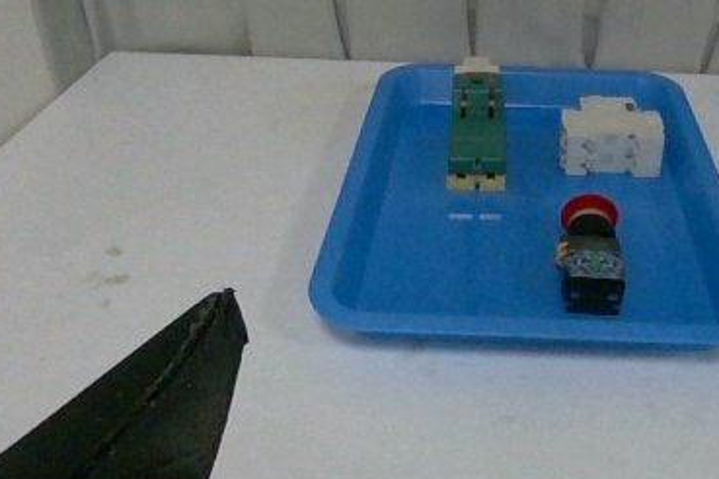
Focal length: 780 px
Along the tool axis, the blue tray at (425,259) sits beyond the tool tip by thirty-two centimetres.
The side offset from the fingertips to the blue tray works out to four centimetres to the left.
